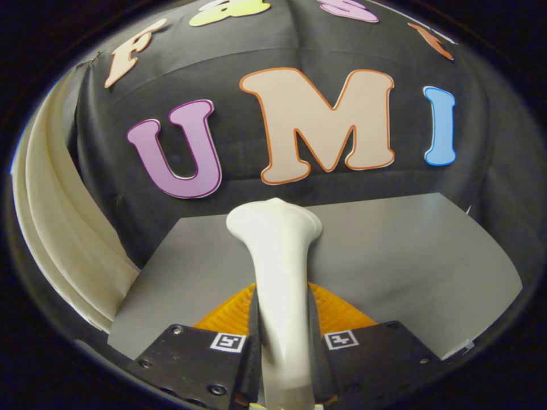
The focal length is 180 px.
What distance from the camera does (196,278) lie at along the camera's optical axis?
228mm

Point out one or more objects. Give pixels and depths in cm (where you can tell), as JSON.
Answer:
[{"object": "plain grey tabletop", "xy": [401, 262], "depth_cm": 19.5}, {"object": "black cloth wall", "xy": [259, 51]}, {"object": "glossy cream-white garment steamer", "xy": [280, 273]}]

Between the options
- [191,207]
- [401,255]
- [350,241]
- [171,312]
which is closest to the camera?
[171,312]

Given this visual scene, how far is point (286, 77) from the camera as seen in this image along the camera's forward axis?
0.304 meters

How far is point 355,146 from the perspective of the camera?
15.10 inches

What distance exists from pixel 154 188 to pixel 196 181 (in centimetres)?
17.9

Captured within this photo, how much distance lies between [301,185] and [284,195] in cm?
5.3

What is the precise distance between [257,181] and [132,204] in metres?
0.529

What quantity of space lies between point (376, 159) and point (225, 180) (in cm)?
39.9

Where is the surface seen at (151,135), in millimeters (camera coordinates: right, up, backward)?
(-354, 227, -402)

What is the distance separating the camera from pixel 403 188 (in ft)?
1.434

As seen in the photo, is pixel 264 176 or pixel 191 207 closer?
pixel 264 176

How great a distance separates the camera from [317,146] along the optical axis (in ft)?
1.288

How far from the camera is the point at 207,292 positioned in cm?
20.1

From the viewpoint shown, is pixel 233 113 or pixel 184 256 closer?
pixel 184 256

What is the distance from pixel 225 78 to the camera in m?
0.314

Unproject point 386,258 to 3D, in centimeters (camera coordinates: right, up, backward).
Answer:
(15.6, -8.5, -21.0)

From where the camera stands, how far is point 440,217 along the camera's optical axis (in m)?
0.259
